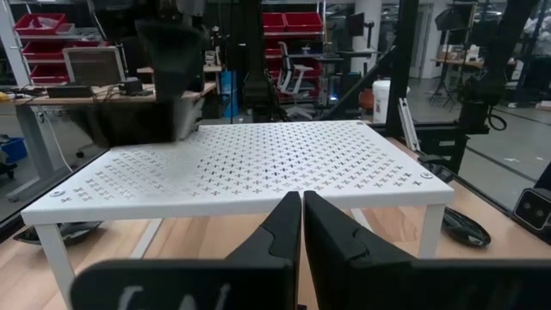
What is the depth value of the office chair located at (293, 73) (centimeters)? A rough figure will do. Spell it out. four hundred twenty-three centimetres
What is the depth value of the surface at (140, 18) (centimeters)? A rough figure will do. Spell it out. twenty-nine centimetres
What is the depth value of the surface at (417, 102) (centimeters)? A rough figure will do. Spell it out. four hundred twenty-seven centimetres
What is the depth value of the surface at (225, 33) (centimeters)? A rough figure will do. Spell it out. four hundred seventy-eight centimetres
What is the depth value of the surface at (50, 213) (centimeters)? A rough figure will do. Spell it out. nineteen centimetres
What is the depth value of the surface at (102, 206) (centimeters)? A rough figure will do. Spell it out. twenty centimetres
